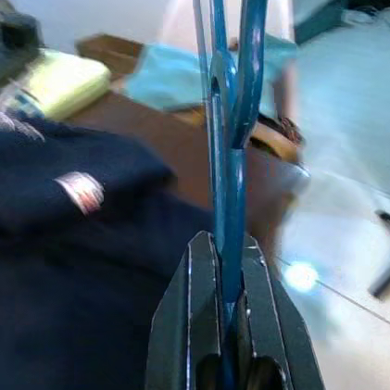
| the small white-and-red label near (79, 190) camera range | 0.245 meters |
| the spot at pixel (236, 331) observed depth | 0.076 meters |
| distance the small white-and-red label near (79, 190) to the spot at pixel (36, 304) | 0.073 meters |
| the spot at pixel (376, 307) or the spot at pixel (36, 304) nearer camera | the spot at pixel (36, 304) |
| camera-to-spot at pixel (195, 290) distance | 0.078 meters |
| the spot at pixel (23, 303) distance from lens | 0.220 meters |
